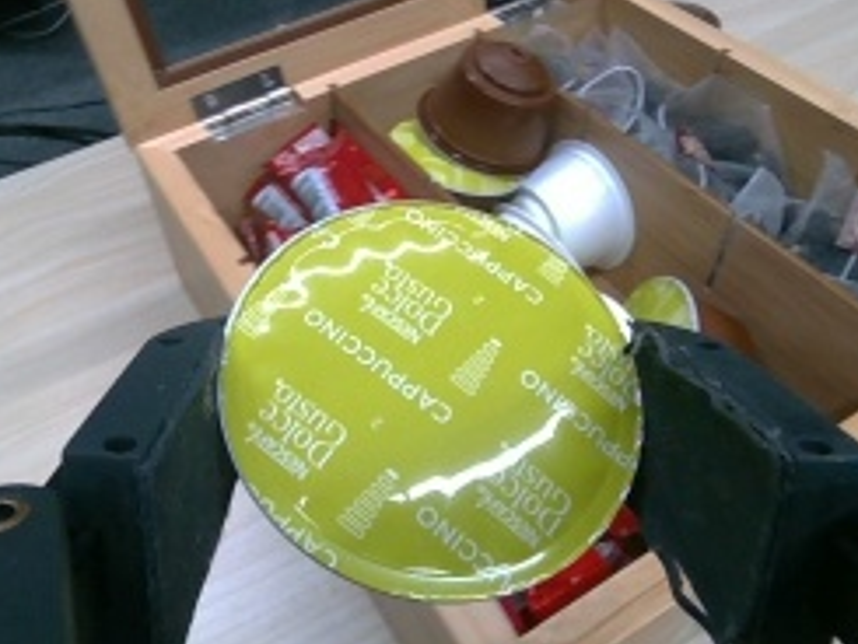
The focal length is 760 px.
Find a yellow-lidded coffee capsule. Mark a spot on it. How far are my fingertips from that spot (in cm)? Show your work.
Where the fingertips would meet: pixel (432, 390), depth ≈ 11.4 cm
Yellow-lidded coffee capsule: pixel (432, 397), depth ≈ 8.2 cm
Forward = object depth - fingertip depth = 8.2 - 11.4 = -3.2 cm
Right of the fingertips ≈ -0.3 cm
Down from the fingertips ≈ -0.1 cm
Total distance = sqrt(forward^2 + right^2 + down^2) = sqrt((-3.2)^2 + (-0.3)^2 + (-0.1)^2) = 3.2 cm
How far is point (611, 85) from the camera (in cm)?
30.4
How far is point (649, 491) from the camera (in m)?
0.09
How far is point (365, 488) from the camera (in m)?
0.08
